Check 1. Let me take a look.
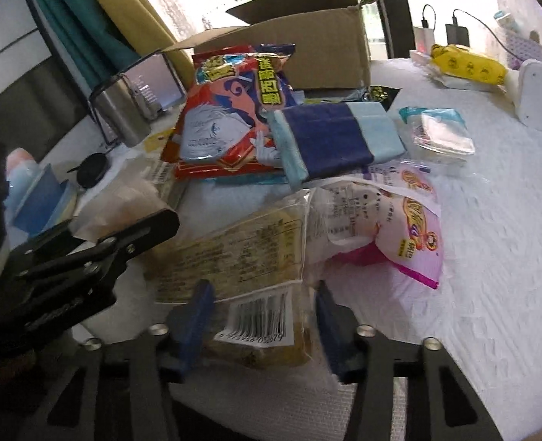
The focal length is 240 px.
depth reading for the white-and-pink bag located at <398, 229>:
11 cm
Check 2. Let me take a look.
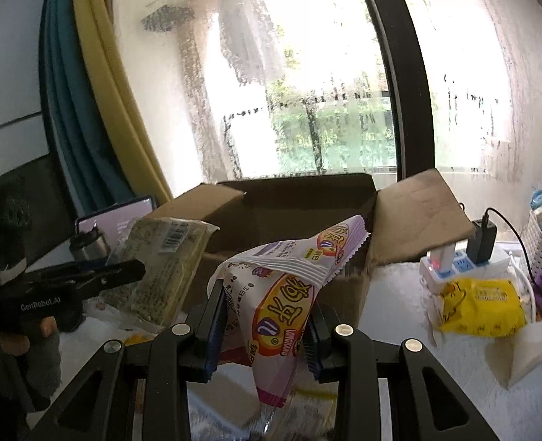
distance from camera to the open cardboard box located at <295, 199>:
44 cm
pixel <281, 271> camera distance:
10 cm
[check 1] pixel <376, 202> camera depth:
12 cm
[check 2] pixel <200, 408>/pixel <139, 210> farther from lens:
pixel <139, 210>
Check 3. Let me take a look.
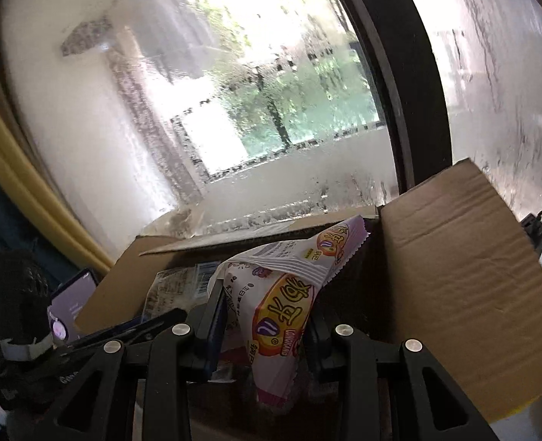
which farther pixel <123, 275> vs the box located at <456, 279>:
pixel <123, 275>
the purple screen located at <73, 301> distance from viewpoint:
33 cm
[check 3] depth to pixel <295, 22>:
22 cm
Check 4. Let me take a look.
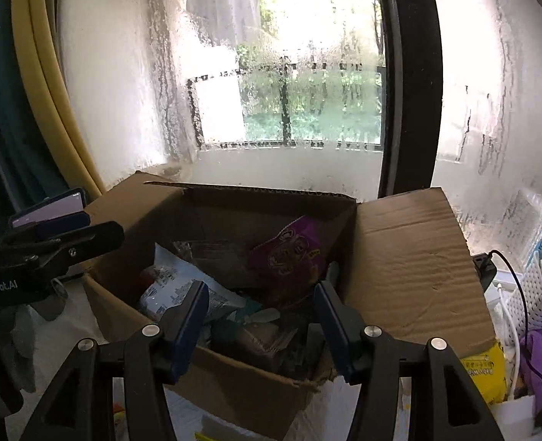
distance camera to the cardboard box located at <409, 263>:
17 cm
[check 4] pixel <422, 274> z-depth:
15 cm
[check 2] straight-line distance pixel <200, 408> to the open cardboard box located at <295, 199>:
38 cm
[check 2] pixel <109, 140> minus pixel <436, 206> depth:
23 cm
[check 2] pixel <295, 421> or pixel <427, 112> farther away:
pixel <427, 112>
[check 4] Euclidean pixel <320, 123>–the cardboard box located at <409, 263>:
27 cm
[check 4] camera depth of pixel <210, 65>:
33 cm
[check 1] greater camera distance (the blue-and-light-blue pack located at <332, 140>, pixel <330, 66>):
pixel <330, 66>
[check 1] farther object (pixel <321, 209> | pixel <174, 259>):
pixel <174, 259>
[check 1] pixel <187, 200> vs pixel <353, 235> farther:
pixel <187, 200>
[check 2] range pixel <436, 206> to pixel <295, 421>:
28 cm
